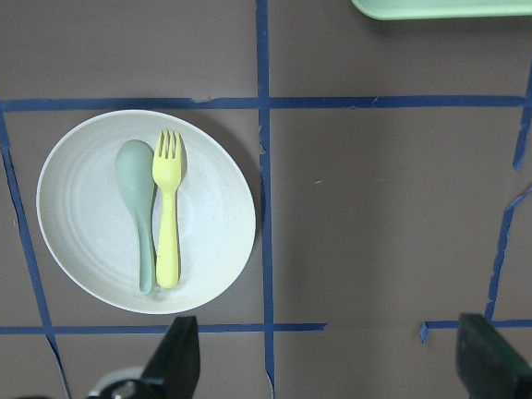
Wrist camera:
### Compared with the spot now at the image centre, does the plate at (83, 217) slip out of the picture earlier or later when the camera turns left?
Later

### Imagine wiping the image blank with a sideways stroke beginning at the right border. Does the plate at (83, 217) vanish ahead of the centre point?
No

